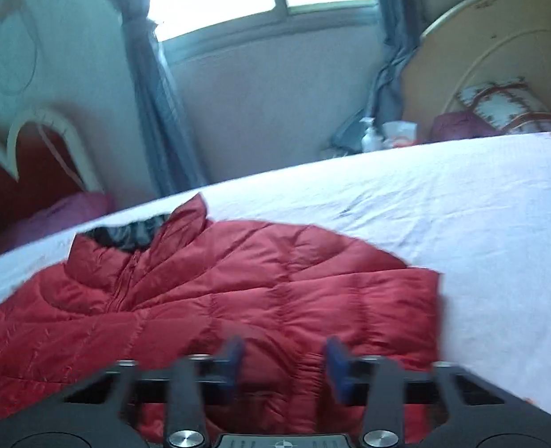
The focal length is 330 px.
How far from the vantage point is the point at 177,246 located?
32.6 cm

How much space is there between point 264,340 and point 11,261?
55.1 centimetres

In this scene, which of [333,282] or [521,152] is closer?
[333,282]

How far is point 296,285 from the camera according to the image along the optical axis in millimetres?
248

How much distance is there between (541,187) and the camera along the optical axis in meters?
0.316

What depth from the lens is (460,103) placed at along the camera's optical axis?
1.172 m

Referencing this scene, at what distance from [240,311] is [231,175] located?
3.993ft

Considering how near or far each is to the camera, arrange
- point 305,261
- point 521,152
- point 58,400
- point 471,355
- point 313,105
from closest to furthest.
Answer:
point 58,400 < point 471,355 < point 305,261 < point 521,152 < point 313,105

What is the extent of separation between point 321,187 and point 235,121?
991mm

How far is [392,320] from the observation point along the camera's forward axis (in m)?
0.200

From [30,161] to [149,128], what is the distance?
0.655 metres

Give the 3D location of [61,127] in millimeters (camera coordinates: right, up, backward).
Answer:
(-891, 431, -1149)

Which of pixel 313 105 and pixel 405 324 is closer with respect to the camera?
pixel 405 324

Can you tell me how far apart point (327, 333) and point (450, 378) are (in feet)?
0.427

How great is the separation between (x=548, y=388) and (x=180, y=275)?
12.32 inches

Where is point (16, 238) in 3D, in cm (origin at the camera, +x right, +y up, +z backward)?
(-123.3, -2.6, -123.1)

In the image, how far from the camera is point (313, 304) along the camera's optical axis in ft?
0.741

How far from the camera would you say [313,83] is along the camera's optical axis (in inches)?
48.56

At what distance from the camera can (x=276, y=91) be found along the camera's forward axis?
1.246 meters

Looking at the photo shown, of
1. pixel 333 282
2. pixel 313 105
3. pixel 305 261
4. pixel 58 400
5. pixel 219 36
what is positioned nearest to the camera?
pixel 58 400

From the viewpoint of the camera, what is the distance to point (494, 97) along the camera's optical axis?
1.062 metres

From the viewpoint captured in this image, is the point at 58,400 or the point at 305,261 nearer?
the point at 58,400

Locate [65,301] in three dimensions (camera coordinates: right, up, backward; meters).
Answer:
(-0.224, -0.075, -0.294)
